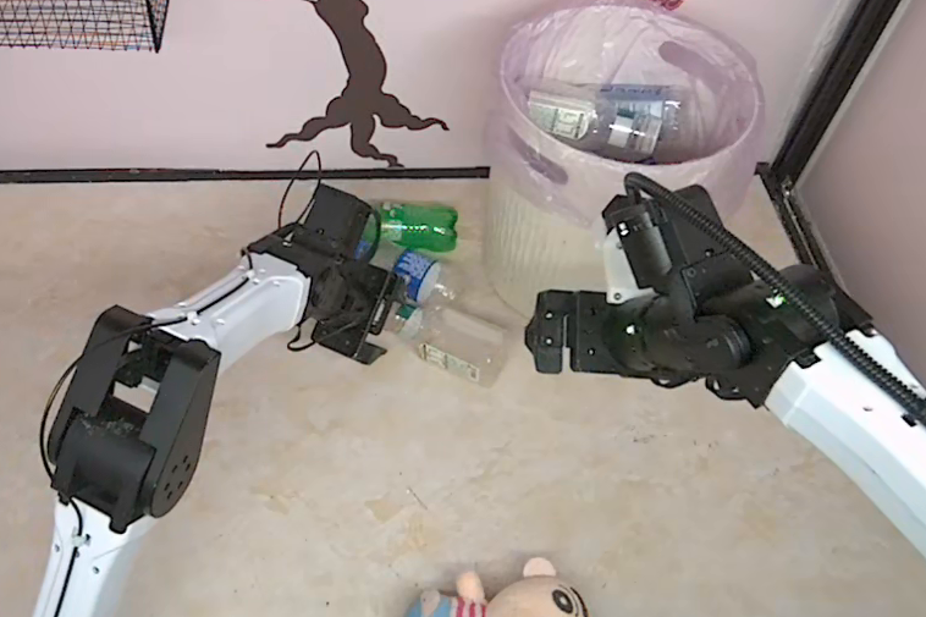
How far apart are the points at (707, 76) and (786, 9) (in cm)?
24.1
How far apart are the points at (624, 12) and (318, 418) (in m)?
0.568
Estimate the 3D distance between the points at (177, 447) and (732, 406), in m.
0.689
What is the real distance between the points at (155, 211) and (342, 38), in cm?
34.5
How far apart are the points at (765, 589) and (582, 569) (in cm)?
18.3
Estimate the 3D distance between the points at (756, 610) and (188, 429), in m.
0.608
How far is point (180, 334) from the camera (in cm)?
62.9
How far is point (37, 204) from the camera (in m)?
1.213
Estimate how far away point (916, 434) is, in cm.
47.5
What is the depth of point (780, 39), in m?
1.156
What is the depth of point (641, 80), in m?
1.040
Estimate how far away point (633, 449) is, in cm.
97.1
